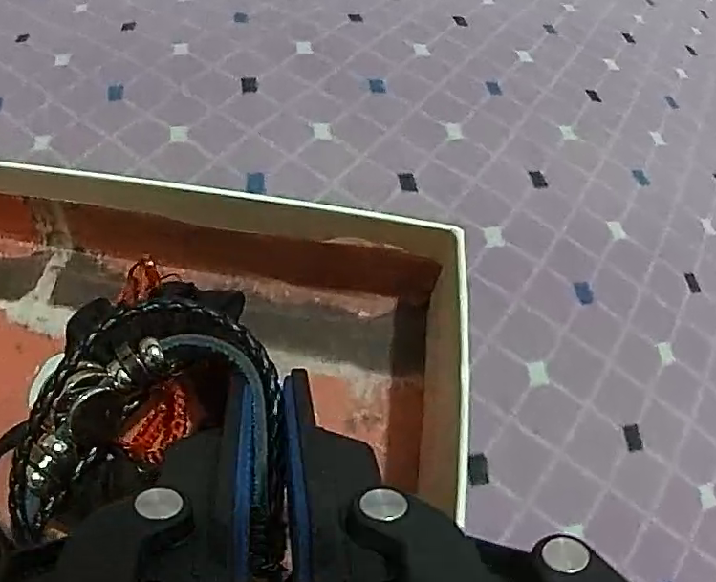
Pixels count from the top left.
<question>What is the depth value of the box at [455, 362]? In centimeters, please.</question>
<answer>Roughly 13.5 cm.</answer>
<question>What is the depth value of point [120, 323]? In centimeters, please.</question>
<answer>Roughly 12.3 cm.</answer>
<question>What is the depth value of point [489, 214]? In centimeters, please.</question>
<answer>Roughly 20.3 cm.</answer>
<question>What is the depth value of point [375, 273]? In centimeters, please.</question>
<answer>Roughly 16.8 cm.</answer>
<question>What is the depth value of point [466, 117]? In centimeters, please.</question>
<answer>Roughly 23.0 cm.</answer>
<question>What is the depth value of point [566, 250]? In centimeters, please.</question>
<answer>Roughly 20.0 cm.</answer>
